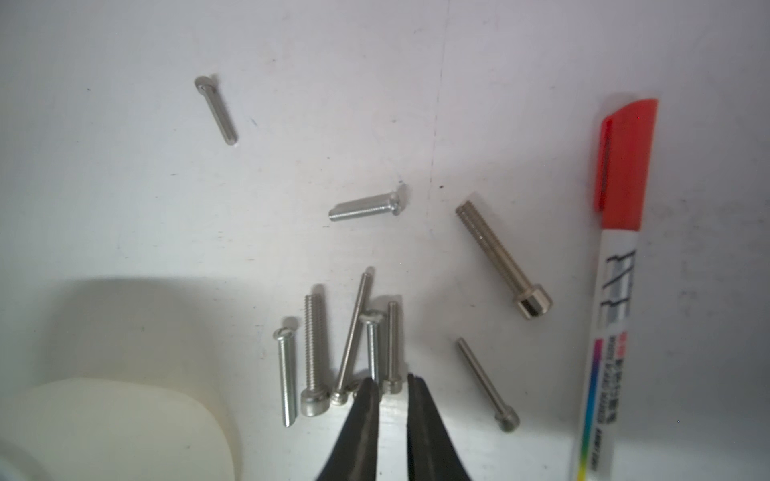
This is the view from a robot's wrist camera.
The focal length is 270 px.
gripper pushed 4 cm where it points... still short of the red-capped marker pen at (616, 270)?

nope

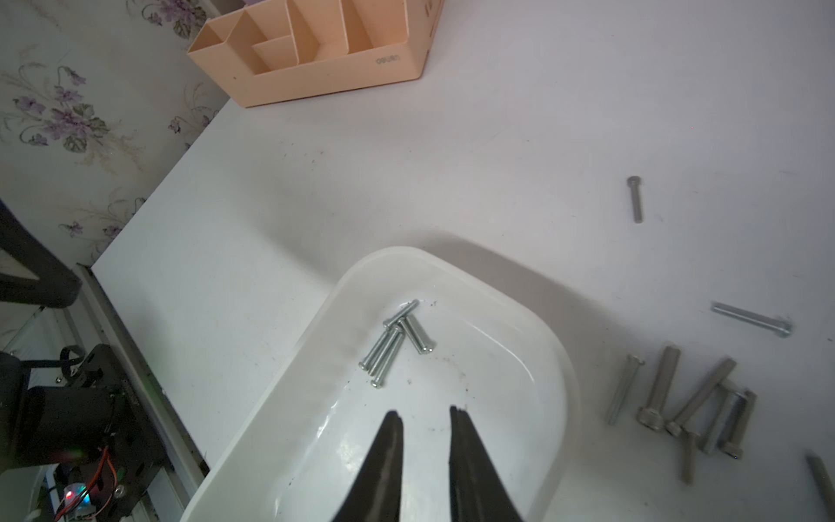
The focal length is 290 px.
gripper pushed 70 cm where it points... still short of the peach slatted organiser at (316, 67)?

nope

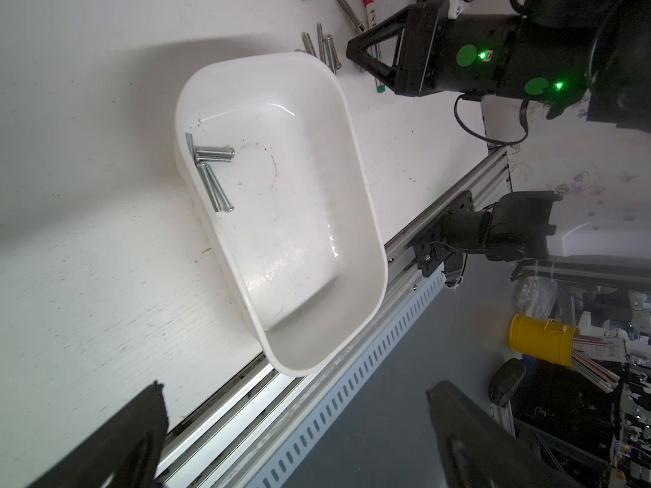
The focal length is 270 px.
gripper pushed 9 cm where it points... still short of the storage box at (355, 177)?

yep

